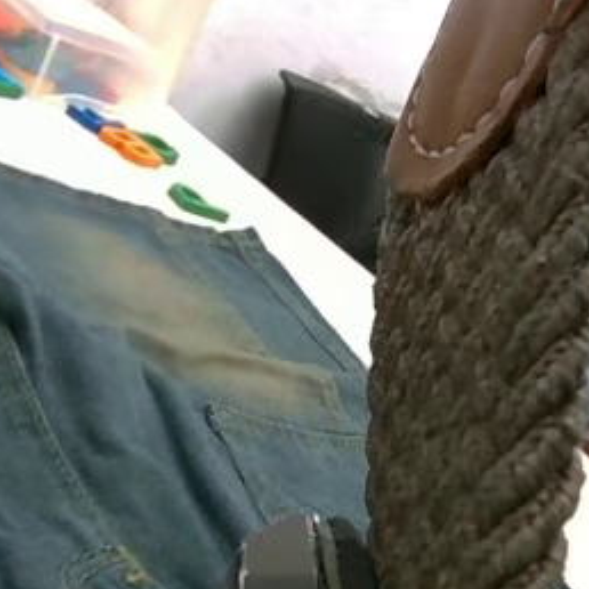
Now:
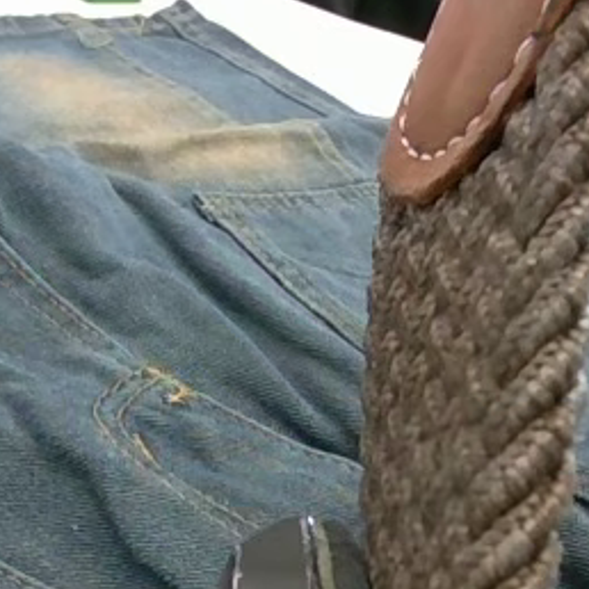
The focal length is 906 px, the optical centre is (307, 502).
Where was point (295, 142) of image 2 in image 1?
[307, 385]
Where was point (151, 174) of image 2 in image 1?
[178, 374]
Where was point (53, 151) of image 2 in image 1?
[104, 332]
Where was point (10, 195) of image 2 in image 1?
[55, 359]
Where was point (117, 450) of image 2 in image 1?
out of view
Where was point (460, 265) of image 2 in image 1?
on the gripper
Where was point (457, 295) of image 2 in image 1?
on the gripper
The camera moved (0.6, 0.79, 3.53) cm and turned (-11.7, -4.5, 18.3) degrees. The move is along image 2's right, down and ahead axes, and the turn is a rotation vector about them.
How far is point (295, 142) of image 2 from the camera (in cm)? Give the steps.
Match in image 1: (307, 385)
Lens distortion: small
Without the rotation = (307, 385) rotated by (11.7, 4.5, -18.3) degrees = (310, 187)
Parallax in y = 187 - 142 = 45 px
Pixels from centre = 187 - 502 = -315 px
Depth = (focal length × move down - pixels from centre × move ahead) / parallax = (906 × 0.79 - (-315) × 3.53) / 45 = (715.74 - (-1111.95)) / 45 = 1827.69 / 45 = 40.6 cm
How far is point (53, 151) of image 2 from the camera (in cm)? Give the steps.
Match in image 1: (104, 332)
Lens distortion: small
Without the rotation = (104, 332) rotated by (11.7, 4.5, -18.3) degrees = (93, 204)
Parallax in y = 204 - 151 = 53 px
Pixels from centre = 204 - 502 = -298 px
Depth = (focal length × move down - pixels from centre × move ahead) / parallax = (906 × 0.79 - (-298) × 3.53) / 53 = (715.74 - (-1051.94)) / 53 = 1767.68 / 53 = 33.4 cm
